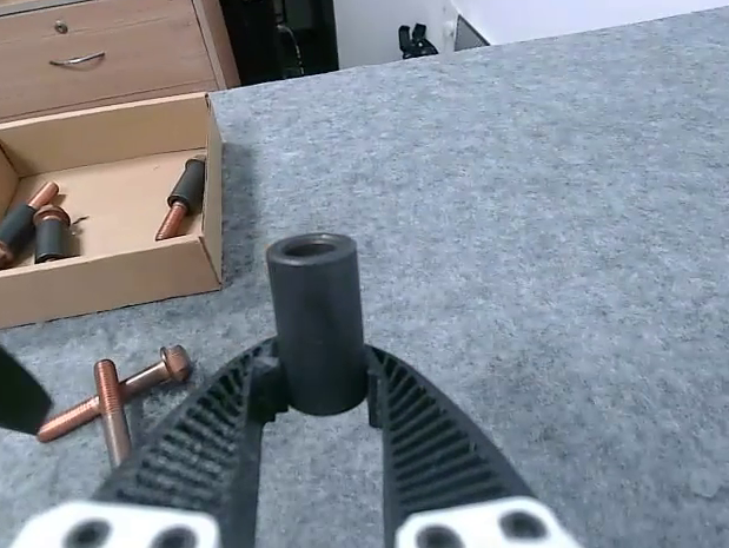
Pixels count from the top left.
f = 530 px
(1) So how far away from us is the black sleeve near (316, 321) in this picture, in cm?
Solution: Roughly 11.6 cm from the viewpoint.
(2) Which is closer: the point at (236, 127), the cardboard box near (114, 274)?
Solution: The nearer one is the cardboard box near (114, 274).
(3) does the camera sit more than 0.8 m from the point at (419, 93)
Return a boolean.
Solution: False
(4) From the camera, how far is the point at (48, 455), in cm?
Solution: Somewhere near 24.2 cm.
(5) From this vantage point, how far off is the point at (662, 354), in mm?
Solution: Maybe 236 mm.
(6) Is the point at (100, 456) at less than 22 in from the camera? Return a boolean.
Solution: True
